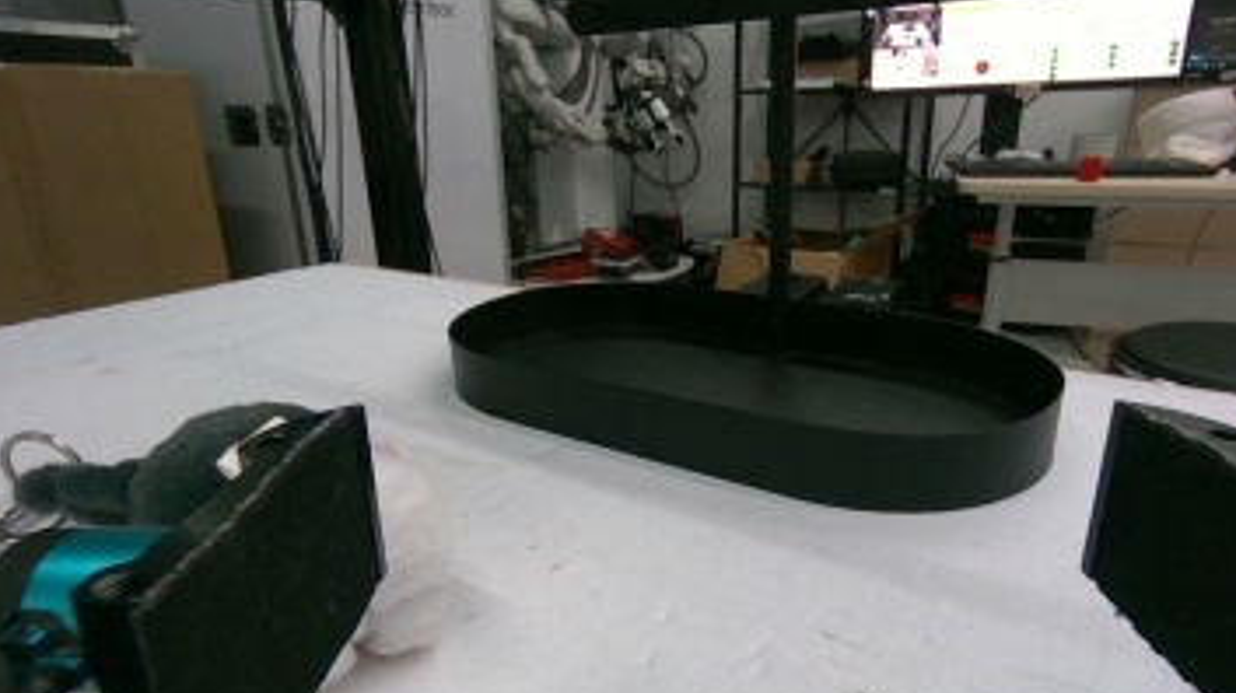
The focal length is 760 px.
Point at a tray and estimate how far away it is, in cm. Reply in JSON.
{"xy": [884, 414], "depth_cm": 34.5}
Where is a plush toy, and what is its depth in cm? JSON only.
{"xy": [138, 491], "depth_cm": 19.9}
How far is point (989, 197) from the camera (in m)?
1.31
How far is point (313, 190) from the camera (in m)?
1.43
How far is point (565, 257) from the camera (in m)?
3.06
